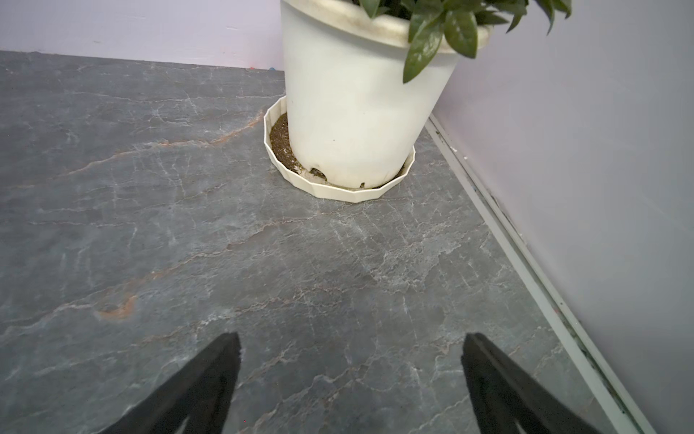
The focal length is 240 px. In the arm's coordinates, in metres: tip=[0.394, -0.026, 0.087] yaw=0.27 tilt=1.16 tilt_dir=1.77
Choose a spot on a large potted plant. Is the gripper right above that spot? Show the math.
Large potted plant: pixel (357, 113)
Where the gripper would land: (329, 378)
Offset right in the picture ≈ 0.001 m
Offset up in the picture ≈ 0.127 m
Picture right, in the arm's axes = (cos(yaw), sin(yaw)) = (cos(0.27), sin(0.27)) = (0.964, 0.267)
Picture up, in the arm's axes = (-sin(yaw), cos(yaw)) = (-0.267, 0.964)
Move = offset right × picture right + offset up × picture up = 0.001 × (0.964, 0.267) + 0.127 × (-0.267, 0.964) = (-0.033, 0.123) m
Goal = tip + move = (0.394, -0.026) + (-0.033, 0.123) = (0.361, 0.097) m
Distance to move = √((-0.033)² + 0.123²) = 0.127 m
Lined up (within 0.02 m)? 0.127 ≥ 0.02, so no
